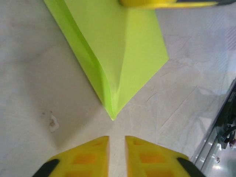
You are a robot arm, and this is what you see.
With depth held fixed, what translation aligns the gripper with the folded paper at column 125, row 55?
Right 0.3 inches and up 1.8 inches

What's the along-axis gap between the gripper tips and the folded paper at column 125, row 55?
1.8 inches

